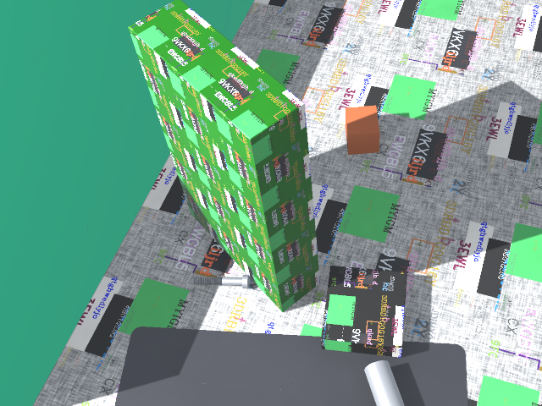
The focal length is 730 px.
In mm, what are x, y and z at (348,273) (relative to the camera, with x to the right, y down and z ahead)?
(87, 79, 820)

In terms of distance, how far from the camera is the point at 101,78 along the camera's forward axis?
51.83 inches

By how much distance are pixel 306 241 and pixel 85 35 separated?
67.5 cm

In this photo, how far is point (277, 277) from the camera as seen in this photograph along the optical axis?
2.508 feet

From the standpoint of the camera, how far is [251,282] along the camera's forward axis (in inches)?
33.76

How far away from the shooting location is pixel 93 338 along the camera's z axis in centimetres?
83.7

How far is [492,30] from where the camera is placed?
3.464 ft

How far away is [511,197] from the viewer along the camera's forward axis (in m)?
0.890

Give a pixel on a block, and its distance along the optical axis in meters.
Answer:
[362, 129], 0.921 meters

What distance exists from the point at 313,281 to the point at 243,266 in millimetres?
86

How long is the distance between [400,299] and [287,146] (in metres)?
0.266

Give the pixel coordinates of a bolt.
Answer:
(223, 281)

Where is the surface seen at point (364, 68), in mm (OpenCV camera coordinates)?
(133, -192, 1037)

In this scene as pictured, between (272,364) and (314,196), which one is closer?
(272,364)

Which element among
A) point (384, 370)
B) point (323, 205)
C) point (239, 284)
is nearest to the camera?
point (384, 370)

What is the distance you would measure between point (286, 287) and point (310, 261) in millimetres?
38

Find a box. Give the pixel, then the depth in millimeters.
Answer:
(364,311), 792 millimeters

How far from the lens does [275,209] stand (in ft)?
2.209

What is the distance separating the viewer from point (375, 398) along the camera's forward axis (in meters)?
0.747

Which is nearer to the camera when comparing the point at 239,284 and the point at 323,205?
the point at 239,284
